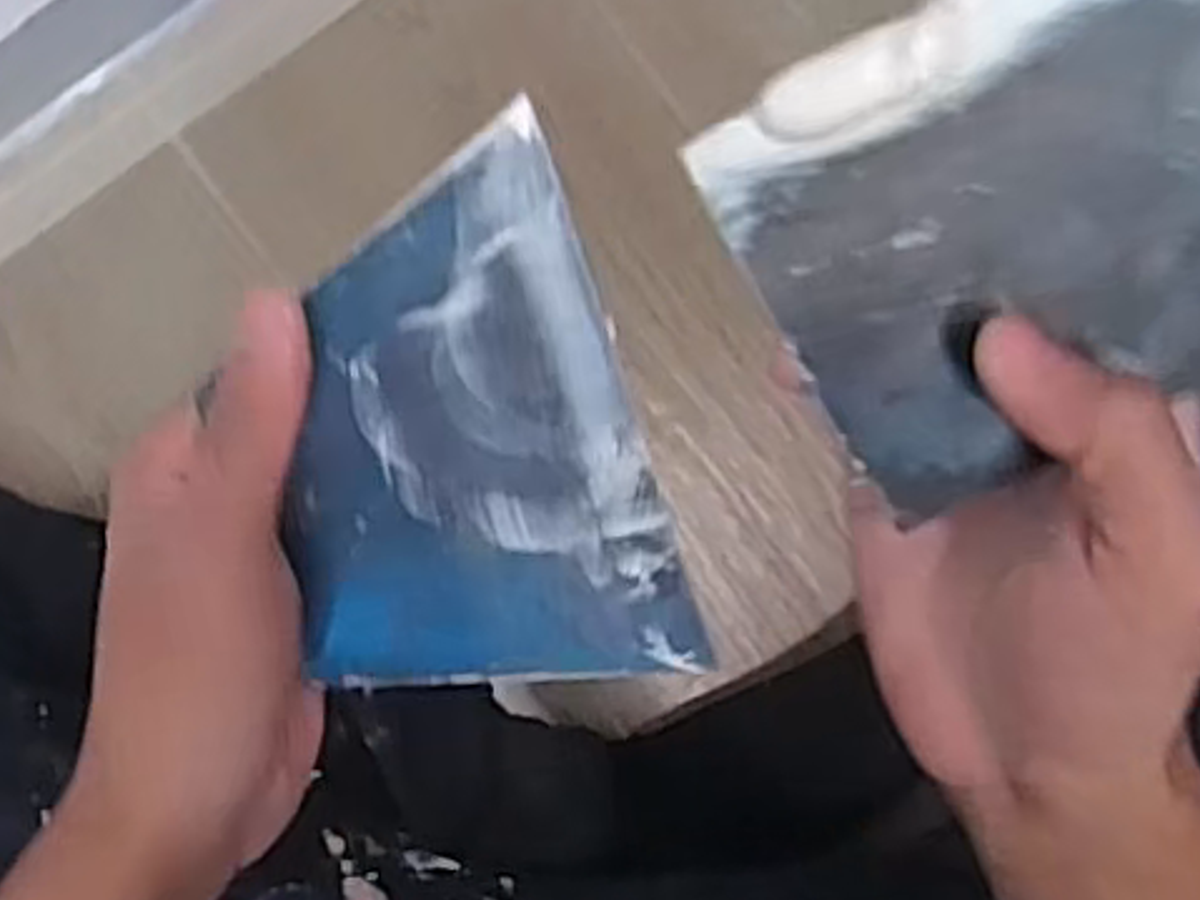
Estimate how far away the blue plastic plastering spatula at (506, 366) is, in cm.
35.1
